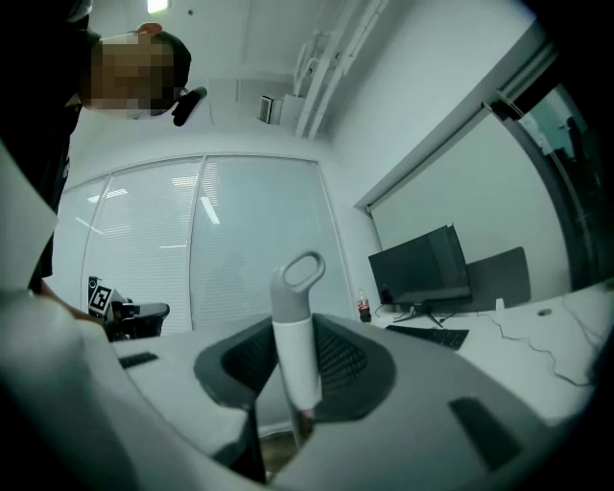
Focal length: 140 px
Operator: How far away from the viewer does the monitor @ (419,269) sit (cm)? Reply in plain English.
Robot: From the viewpoint of this photo, the monitor @ (419,269) is 64.4 centimeters away.
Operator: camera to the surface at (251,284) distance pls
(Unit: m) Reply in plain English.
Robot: Measured from the camera, the surface at (251,284) is 0.916 meters away.
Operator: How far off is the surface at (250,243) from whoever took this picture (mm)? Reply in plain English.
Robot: Relative to the camera, the surface at (250,243) sits at a depth of 998 millimeters.
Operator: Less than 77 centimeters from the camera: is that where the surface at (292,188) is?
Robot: No.
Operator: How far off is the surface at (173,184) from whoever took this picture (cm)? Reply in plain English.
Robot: The distance between the lens and the surface at (173,184) is 93.3 centimeters.
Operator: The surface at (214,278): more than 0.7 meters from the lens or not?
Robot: Yes.
